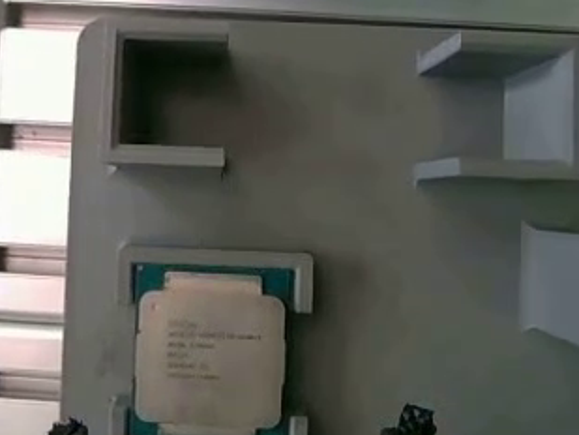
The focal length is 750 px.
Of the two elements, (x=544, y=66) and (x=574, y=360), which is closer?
(x=544, y=66)

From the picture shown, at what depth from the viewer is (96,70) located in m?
0.227

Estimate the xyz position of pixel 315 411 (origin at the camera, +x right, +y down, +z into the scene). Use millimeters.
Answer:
(7, 59, 237)

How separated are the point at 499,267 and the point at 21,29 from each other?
169 millimetres

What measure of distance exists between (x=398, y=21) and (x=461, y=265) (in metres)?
0.080

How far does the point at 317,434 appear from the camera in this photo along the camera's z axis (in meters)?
0.238

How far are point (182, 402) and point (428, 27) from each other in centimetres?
14.0

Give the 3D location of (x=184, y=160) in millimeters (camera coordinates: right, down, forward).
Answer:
(-28, -15, 192)

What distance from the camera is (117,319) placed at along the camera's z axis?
0.229 m

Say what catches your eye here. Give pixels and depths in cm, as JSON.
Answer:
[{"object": "flat silvery square cpu", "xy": [207, 353], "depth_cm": 21.7}]

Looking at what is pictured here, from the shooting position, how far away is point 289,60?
9.15 inches

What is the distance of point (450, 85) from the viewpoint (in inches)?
9.37

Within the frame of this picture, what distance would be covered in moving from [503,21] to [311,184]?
8.2cm

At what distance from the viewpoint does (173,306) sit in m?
0.216

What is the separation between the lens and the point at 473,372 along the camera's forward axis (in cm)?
24.3

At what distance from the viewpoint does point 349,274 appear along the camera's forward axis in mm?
237
